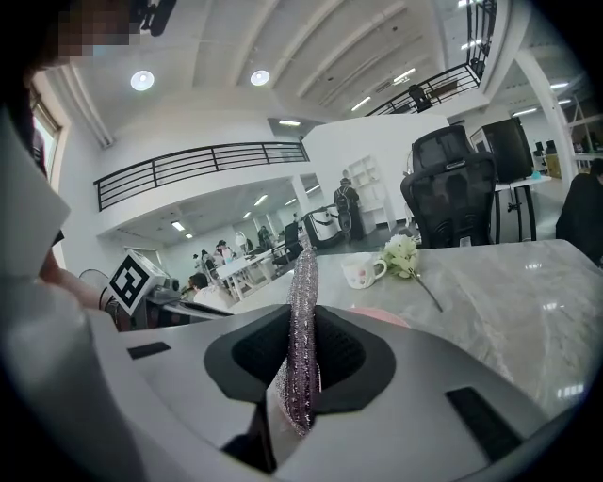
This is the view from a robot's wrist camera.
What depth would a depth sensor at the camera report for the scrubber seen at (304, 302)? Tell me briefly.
Depth: 0.1m.
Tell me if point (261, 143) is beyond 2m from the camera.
yes
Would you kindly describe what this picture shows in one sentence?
A gripper holds a glittery, purplish item near a marble-patterned table with a white mug and white flowers, in a large open office with a balcony.
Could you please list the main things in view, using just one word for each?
Gripper, mug, flowers, table, chair, railing
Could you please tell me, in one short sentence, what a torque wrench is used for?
A torque wrench is used to tighten bolts or nuts to a set torque.
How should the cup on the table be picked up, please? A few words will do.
Gently, by its handle
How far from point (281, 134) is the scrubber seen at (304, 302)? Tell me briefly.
Close to 5.4m.
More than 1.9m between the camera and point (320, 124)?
yes
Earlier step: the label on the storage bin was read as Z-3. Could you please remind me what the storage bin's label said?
The storage bin's label said Z-3.
